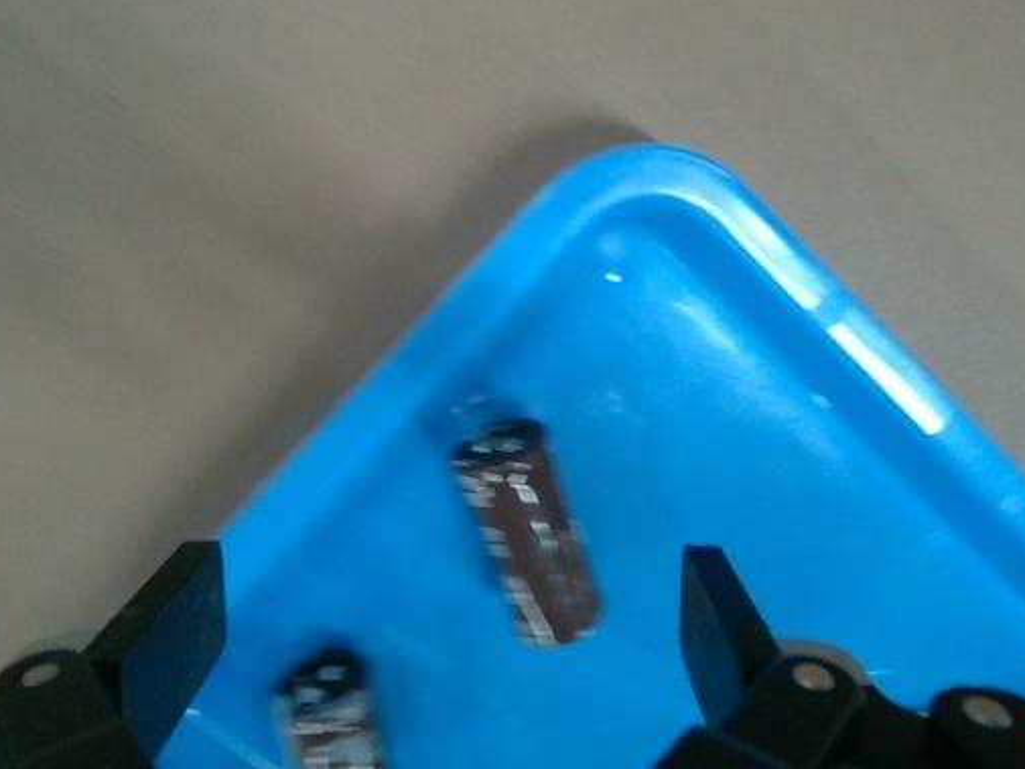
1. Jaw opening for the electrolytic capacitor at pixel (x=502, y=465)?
My estimate is 1.0 inches.
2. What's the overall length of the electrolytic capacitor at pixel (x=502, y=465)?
2.6 inches end to end.
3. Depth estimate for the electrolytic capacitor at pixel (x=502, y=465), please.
That's 8.5 inches.
